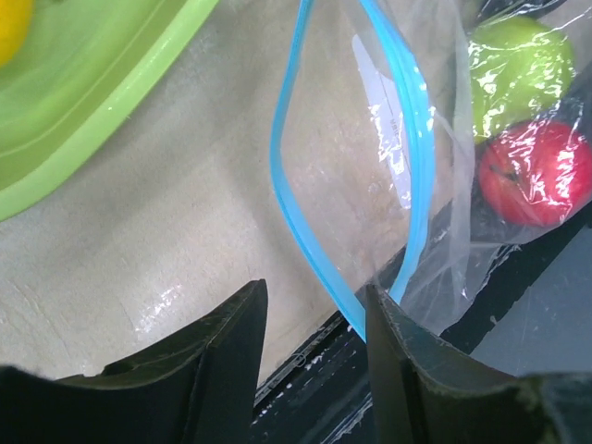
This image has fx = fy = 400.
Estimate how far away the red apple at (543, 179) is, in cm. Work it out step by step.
True size: about 7.4 cm
Endpoints: (504, 132), (572, 213)
Size in the image = sqrt((572 - 504)^2 + (213 - 132)^2) = 106 px
Depth = focal length * true size / size in the image = 400 * 7.4 / 106 = 27.9 cm
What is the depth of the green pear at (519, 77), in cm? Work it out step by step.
True size: about 6.5 cm
Endpoints: (471, 80), (572, 75)
Size in the image = sqrt((572 - 471)^2 + (80 - 75)^2) = 101 px
Depth = focal length * true size / size in the image = 400 * 6.5 / 101 = 25.7 cm
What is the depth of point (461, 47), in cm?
26.6
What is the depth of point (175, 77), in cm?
21.0
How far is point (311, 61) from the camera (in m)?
0.242
